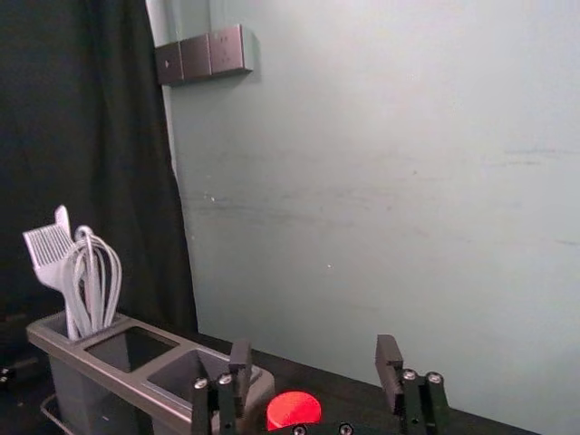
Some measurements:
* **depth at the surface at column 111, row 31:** 0.816 m
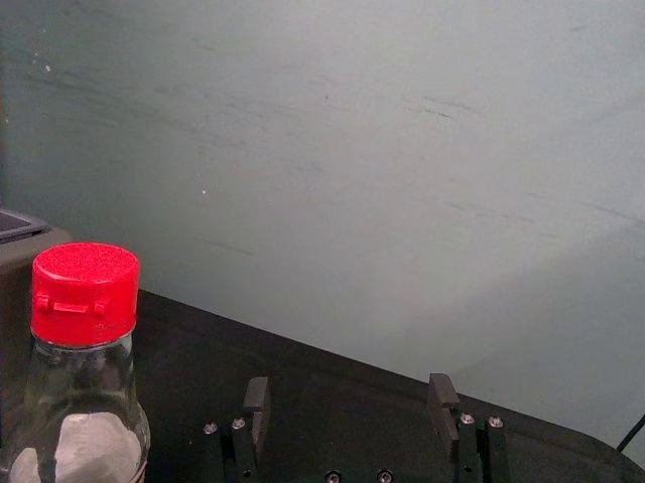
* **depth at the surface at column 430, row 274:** 0.670 m
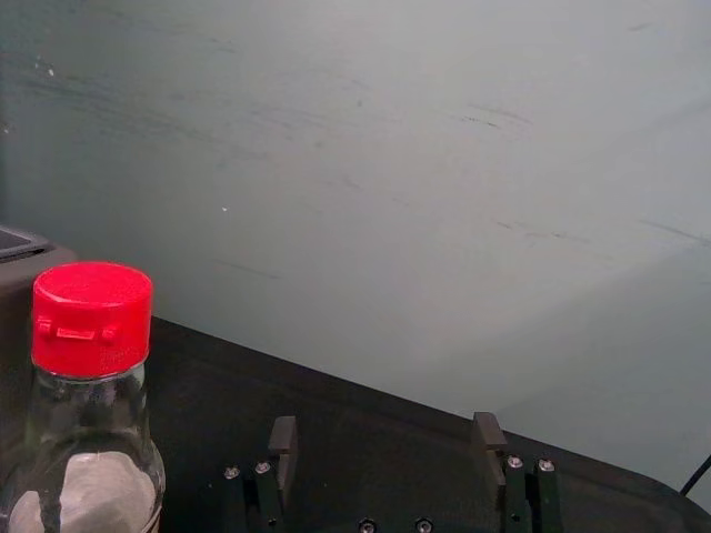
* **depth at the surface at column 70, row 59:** 0.676 m
